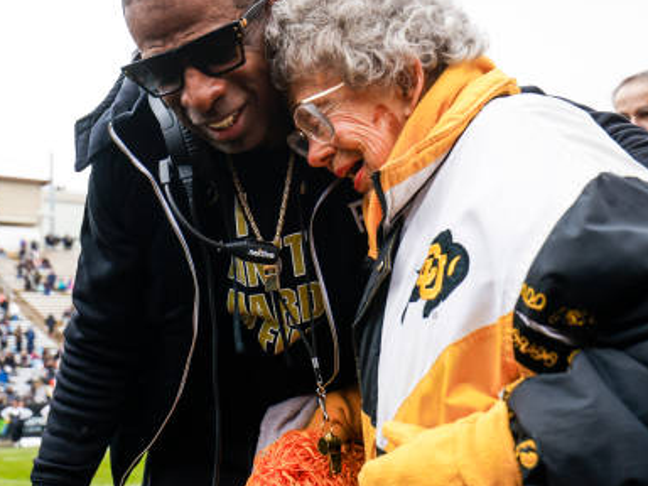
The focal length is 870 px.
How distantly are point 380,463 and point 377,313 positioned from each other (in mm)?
397

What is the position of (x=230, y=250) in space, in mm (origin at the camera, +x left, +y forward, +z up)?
(241, 2248, -19)

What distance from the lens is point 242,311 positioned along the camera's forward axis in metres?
2.54

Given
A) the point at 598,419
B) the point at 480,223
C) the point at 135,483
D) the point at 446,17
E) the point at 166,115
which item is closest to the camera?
the point at 598,419

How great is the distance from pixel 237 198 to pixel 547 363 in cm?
136

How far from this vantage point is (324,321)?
2.41 metres

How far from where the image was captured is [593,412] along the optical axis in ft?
3.85

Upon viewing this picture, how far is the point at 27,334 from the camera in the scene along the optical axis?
114ft

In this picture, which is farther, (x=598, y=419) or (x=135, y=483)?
(x=135, y=483)

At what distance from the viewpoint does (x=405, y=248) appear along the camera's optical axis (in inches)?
67.0

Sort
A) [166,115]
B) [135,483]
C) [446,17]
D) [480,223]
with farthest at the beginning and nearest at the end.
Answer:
[135,483]
[166,115]
[446,17]
[480,223]

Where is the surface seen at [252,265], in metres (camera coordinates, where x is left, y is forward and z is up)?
(0.20, 2.43, -0.06)

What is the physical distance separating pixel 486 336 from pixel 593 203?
291 millimetres

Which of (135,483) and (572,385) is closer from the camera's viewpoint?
(572,385)

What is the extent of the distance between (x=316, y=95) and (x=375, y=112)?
0.50ft

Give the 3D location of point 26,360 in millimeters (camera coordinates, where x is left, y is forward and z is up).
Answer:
(11138, 33042, -4384)

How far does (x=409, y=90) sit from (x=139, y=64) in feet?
2.46

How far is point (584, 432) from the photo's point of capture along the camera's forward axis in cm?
117

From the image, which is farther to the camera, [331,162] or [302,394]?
[302,394]

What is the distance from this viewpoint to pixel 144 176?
2543 millimetres

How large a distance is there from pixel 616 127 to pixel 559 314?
1.01m

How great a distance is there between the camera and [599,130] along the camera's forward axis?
153 cm

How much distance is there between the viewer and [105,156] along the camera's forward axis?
254cm
